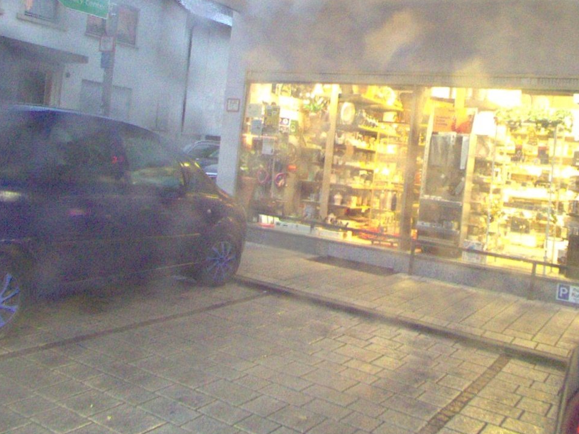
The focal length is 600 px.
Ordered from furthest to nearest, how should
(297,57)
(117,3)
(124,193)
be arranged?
(297,57), (117,3), (124,193)

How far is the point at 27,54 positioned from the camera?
60.2ft

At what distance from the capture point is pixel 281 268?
7.44 meters

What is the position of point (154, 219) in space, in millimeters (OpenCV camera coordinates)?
(-1160, 18, 5289)

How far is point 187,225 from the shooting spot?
580 centimetres

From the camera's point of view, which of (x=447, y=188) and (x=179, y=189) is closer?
(x=179, y=189)

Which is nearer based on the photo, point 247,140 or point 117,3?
point 117,3

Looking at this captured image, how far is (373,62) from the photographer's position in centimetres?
818

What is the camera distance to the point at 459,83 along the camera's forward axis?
752 cm

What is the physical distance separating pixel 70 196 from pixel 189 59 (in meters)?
17.6

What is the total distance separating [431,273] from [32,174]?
16.5 feet

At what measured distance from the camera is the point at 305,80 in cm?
880

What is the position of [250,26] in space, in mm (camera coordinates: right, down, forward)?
(-615, -2899, 9339)

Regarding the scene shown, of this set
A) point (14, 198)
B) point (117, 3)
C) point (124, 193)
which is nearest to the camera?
point (14, 198)

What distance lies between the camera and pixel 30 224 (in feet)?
14.0

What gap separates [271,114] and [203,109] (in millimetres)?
13398

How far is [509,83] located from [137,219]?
4792mm

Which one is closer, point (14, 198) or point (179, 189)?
point (14, 198)

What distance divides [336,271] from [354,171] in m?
2.51

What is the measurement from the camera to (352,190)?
380 inches

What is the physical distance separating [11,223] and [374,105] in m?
6.58

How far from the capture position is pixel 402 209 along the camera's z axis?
8069mm

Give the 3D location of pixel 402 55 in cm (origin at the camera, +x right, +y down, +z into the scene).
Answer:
(155, -212, 795)
